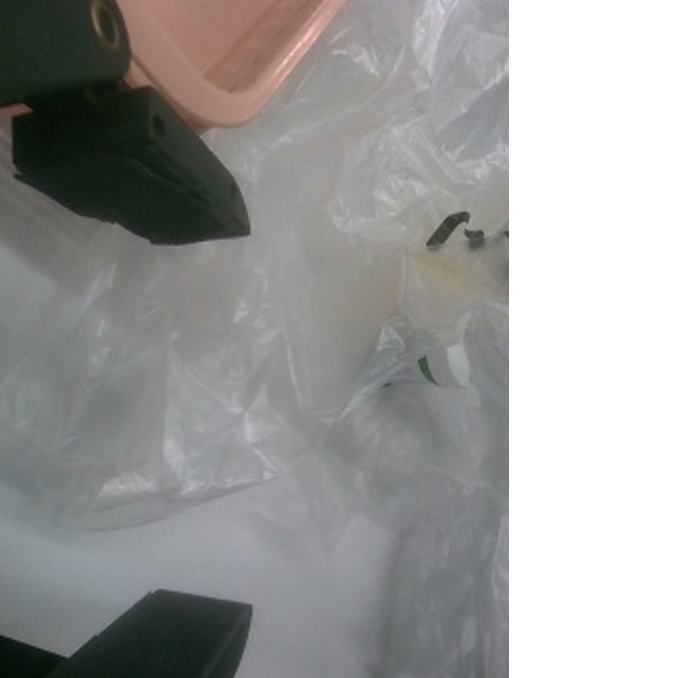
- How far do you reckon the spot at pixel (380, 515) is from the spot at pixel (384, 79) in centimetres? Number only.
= 24.3
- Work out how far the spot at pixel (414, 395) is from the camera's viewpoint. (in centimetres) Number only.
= 28.1
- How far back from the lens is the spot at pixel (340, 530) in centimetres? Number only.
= 24.1
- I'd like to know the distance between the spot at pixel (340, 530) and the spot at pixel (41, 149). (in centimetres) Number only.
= 23.0
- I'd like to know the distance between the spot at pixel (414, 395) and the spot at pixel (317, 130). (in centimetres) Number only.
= 16.0
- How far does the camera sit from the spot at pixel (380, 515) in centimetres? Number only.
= 25.9
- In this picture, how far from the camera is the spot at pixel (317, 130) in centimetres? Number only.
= 23.7
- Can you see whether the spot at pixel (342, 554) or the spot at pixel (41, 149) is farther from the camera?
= spot at pixel (342, 554)
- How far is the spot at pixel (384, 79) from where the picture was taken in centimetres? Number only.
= 25.9
